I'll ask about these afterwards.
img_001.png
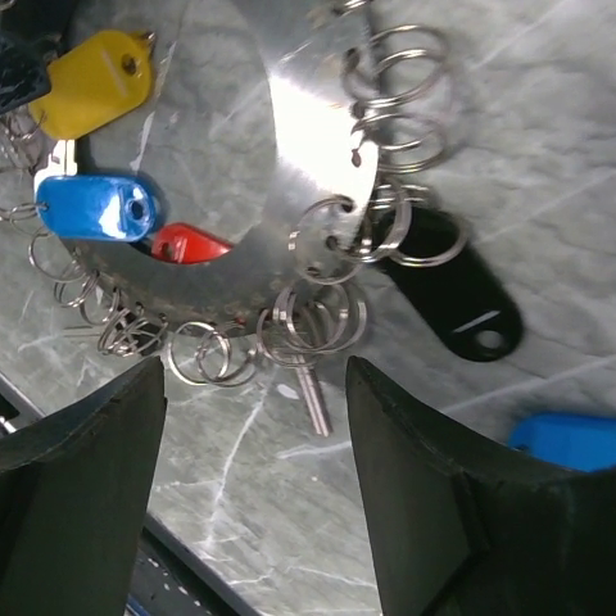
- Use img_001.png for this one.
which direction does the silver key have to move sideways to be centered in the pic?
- right
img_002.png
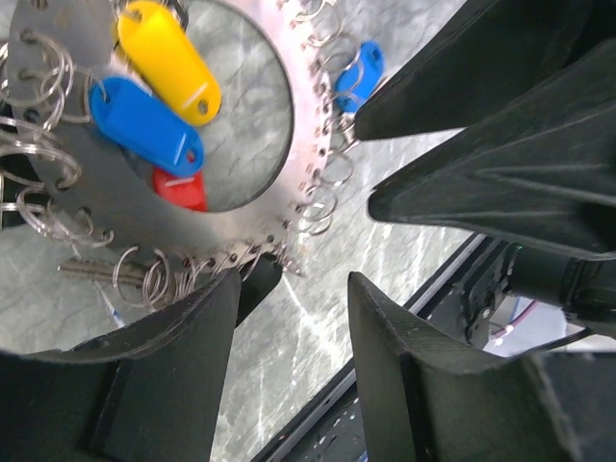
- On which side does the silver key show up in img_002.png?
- left
